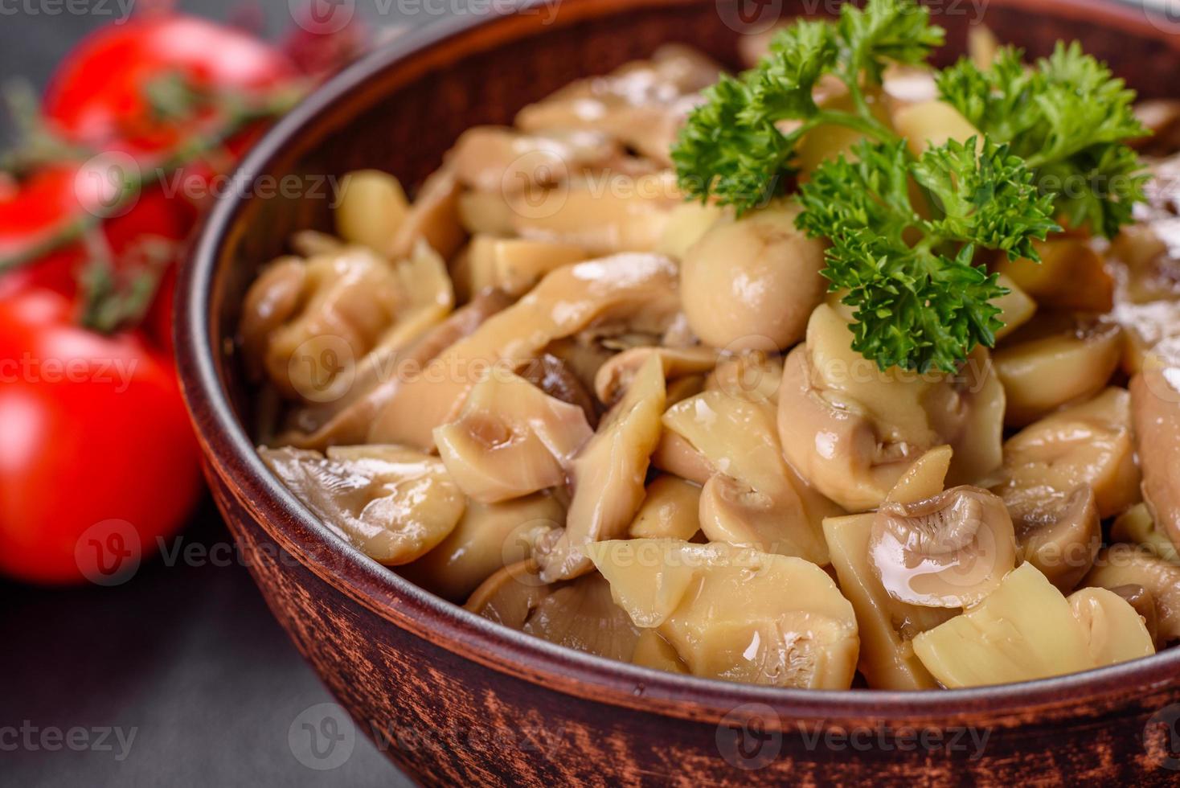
What's the end-to-end length of the red cherry tomato located at (x=141, y=63)?
[a] 12.9cm
[b] 7.6cm
[c] 4.4cm
=> [c]
Which is more close to camera, the sliced mushroom located at (x=531, y=335) or the red cherry tomato located at (x=141, y=63)?
[a] the sliced mushroom
[b] the red cherry tomato
=> [a]
I'd like the distance from the camera to the curly parsley sprig located at (x=917, y=249).
[a] 38.9cm
[b] 21.0cm
[c] 6.2cm
[d] 11.4cm
=> [b]
